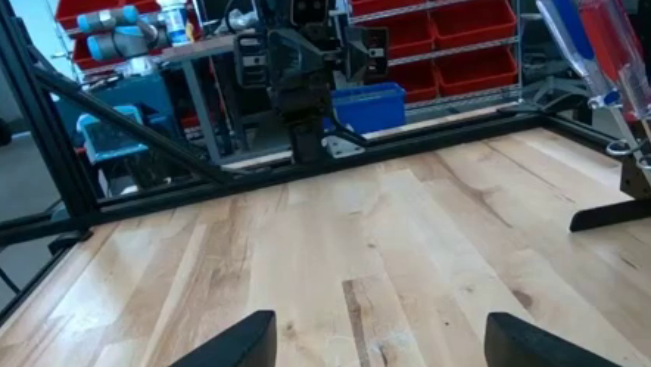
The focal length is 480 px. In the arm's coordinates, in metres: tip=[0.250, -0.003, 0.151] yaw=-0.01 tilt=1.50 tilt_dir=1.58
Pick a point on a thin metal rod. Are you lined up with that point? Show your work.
Thin metal rod: pixel (616, 109)
Going straight down, the gripper lands: below the image
Error right in the image ≈ 0.198 m
Error up in the image ≈ 0.284 m
Image right, in the arm's axes = (cos(yaw), sin(yaw)) = (cos(-0.01), sin(-0.01)) = (1.000, -0.010)
Image up, in the arm's axes = (-sin(yaw), cos(yaw)) = (0.010, 1.000)
Move = error right × image right + error up × image up = 0.198 × (1.000, -0.010) + 0.284 × (0.010, 1.000) = (0.201, 0.282) m
New position = tip + move = (0.250, -0.003) + (0.201, 0.282) = (0.451, 0.279) m
Length of the move = √(0.201² + 0.282²) = 0.346 m
Lined up (within 0.02 m)? 0.346 ≥ 0.02, so no
